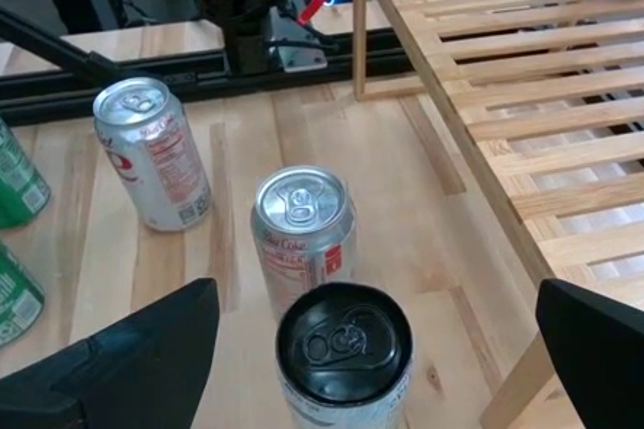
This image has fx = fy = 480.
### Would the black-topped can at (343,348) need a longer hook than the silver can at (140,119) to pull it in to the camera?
no

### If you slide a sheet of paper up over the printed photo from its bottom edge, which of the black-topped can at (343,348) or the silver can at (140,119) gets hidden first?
the black-topped can

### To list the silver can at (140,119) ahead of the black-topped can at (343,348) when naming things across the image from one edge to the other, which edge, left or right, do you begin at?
left

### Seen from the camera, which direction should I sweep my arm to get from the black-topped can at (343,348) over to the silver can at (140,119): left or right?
left

